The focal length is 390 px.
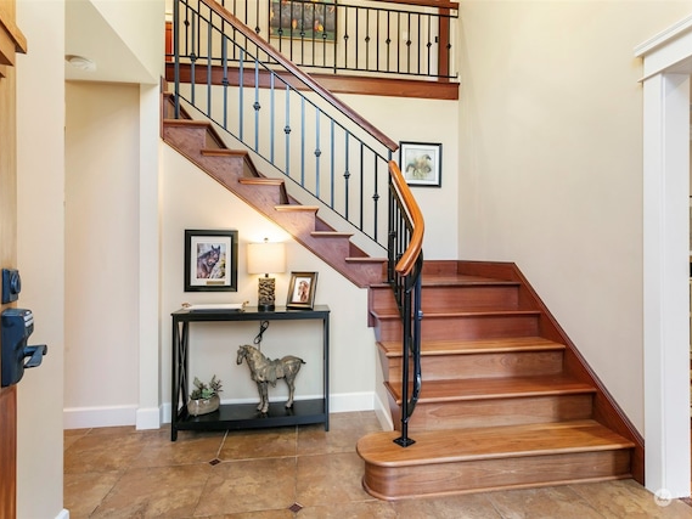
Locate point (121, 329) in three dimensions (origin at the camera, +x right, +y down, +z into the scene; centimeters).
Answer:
(-158, 50, 277)

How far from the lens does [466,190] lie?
3959 mm

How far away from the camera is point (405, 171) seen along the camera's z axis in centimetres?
404

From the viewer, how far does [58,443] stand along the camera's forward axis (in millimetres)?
1595

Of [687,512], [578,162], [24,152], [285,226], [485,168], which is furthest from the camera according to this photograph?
[485,168]

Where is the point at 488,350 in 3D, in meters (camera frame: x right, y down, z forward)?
(0.90, 0.58, 2.44)

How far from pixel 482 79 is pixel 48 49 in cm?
335

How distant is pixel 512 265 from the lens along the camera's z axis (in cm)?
311

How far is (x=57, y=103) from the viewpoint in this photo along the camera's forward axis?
62.0 inches

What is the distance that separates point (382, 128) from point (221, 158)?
1853mm

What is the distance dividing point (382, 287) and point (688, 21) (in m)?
2.11

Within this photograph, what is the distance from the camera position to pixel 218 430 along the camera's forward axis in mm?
2631

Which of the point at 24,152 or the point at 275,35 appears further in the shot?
the point at 275,35

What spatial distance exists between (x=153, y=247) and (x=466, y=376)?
2263mm

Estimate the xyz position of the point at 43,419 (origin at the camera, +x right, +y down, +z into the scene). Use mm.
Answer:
(-1139, 604, 1490)

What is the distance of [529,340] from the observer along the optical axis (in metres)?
2.64

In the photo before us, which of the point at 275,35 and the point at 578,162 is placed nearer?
the point at 578,162

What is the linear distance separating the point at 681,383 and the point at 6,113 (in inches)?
110

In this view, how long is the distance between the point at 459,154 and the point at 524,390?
2.65m

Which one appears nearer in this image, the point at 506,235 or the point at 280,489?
the point at 280,489

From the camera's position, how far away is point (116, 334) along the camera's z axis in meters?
2.76

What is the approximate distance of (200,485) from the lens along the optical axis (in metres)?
2.01

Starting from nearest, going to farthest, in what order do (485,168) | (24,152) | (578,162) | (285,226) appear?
(24,152), (578,162), (285,226), (485,168)
